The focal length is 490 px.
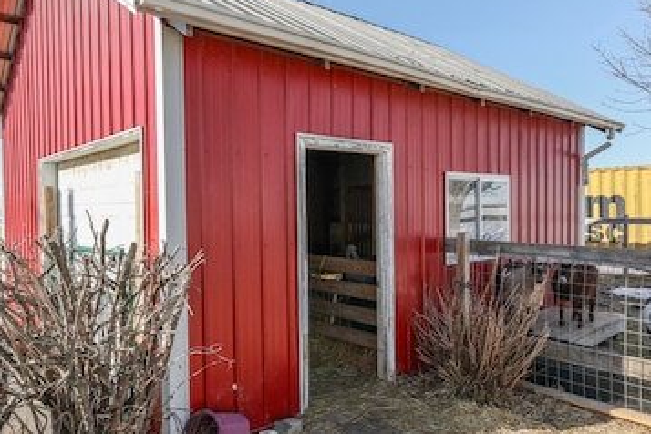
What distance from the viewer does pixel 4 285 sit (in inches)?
92.0

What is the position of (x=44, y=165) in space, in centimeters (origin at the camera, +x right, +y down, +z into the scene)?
(-327, -61, 580)

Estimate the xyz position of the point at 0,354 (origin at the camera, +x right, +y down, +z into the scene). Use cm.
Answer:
(-150, 64, 230)

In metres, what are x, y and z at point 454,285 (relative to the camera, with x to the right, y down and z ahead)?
(1.29, 0.68, 4.83)

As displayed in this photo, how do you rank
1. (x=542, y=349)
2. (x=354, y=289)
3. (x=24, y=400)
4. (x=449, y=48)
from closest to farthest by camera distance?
(x=24, y=400)
(x=542, y=349)
(x=354, y=289)
(x=449, y=48)

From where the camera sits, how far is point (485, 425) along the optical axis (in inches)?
146

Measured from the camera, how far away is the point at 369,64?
13.9ft

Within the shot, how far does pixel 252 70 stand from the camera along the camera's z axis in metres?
3.72

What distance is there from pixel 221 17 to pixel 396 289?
2876 millimetres

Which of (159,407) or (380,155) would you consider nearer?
(159,407)

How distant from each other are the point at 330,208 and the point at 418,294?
303 centimetres

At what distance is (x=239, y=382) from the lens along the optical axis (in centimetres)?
361

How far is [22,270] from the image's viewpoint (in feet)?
8.22

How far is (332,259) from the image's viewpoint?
5.48 metres

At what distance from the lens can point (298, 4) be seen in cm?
653

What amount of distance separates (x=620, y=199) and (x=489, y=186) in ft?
17.4

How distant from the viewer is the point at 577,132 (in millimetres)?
7106

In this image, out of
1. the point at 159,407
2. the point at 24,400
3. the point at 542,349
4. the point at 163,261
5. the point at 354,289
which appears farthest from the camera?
the point at 354,289

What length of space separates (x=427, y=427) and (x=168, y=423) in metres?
1.88

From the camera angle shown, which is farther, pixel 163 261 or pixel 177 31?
pixel 177 31

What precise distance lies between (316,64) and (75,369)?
290 cm

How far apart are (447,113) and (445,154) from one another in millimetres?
436

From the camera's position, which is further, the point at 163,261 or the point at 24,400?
the point at 163,261
